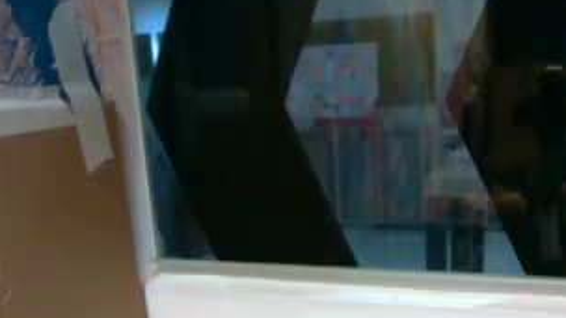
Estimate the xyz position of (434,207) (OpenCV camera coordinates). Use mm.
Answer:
(187, 59, 728)

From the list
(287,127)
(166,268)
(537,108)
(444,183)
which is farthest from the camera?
(166,268)

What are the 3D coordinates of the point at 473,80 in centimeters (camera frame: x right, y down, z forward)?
(22.2, -9.1, 69.3)

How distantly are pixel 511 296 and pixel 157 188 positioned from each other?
1.677 ft

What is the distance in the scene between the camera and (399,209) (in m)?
0.748

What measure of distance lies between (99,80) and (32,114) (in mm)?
120

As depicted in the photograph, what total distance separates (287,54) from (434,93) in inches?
7.69

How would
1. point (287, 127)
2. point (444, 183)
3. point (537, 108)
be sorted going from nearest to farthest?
point (537, 108)
point (444, 183)
point (287, 127)

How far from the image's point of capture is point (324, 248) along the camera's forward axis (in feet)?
2.622

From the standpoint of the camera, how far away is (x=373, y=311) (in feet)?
2.383

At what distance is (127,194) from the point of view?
2.772 feet

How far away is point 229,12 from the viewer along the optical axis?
0.816 metres

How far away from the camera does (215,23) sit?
827 millimetres

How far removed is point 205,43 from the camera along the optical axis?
2.745 feet

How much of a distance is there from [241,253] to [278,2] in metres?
0.339

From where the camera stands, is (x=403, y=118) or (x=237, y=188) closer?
(x=403, y=118)

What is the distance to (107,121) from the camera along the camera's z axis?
2.680 ft

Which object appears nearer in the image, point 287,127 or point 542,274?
point 542,274

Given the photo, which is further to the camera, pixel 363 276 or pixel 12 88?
pixel 363 276

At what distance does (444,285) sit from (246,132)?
327 millimetres

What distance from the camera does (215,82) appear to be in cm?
83.9

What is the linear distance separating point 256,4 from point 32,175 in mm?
337

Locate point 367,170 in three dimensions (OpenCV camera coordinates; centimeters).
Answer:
(10.8, 1.5, 76.1)
